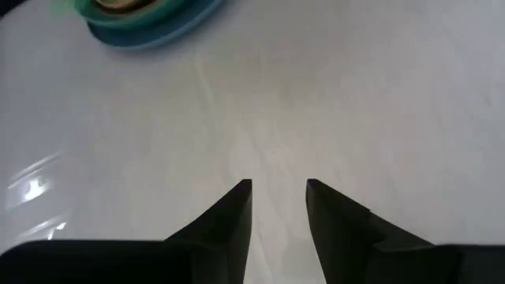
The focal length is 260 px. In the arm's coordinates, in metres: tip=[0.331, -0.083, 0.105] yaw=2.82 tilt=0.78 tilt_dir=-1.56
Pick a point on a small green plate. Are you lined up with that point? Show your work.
Small green plate: pixel (153, 13)
Where the gripper would land if it went straight down: (310, 216)
Offset right in the image ≈ -0.154 m
Offset up in the image ≈ 0.231 m
Image right, in the arm's axes = (cos(yaw), sin(yaw)) = (cos(2.82), sin(2.82)) = (-0.949, 0.316)
Image up, in the arm's axes = (-sin(yaw), cos(yaw)) = (-0.316, -0.949)
Move = offset right · image right + offset up · image up = -0.154 · (-0.949, 0.316) + 0.231 · (-0.316, -0.949) = (0.073, -0.268) m
Target = tip + move = (0.331, -0.083) + (0.073, -0.268) = (0.404, -0.351) m
Distance to move = √(0.073² + (-0.268)²) = 0.278 m
Lined up (within 0.02 m)? 0.278 ≥ 0.02, so no
